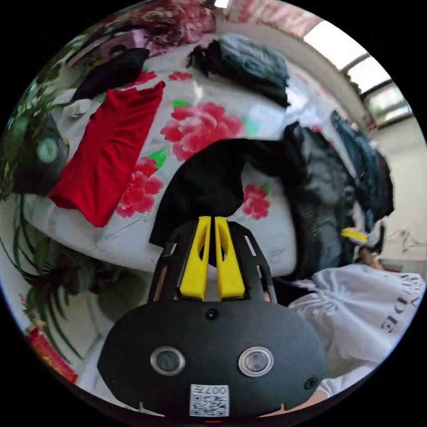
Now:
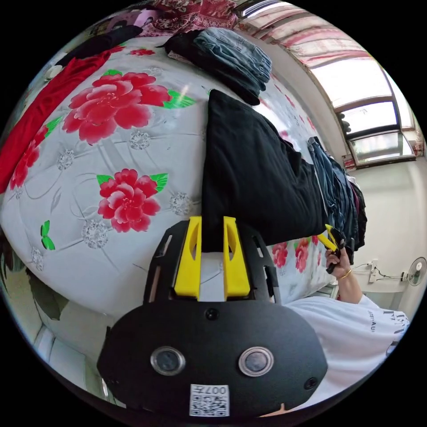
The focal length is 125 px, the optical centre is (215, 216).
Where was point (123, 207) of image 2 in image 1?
[255, 203]
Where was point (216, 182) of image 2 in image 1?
[293, 180]
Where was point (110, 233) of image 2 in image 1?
[253, 217]
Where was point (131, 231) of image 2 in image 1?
[262, 214]
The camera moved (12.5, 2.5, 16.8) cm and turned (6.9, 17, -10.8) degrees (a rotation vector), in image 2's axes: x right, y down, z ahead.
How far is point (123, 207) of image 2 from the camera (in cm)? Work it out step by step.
Same point in image 1: (255, 203)
Lens distortion: too large to triangulate
Estimated depth ≈ 13.2 cm
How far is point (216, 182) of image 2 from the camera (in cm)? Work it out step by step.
Same point in image 1: (293, 180)
Lens distortion: too large to triangulate
Estimated depth ≈ 18.6 cm
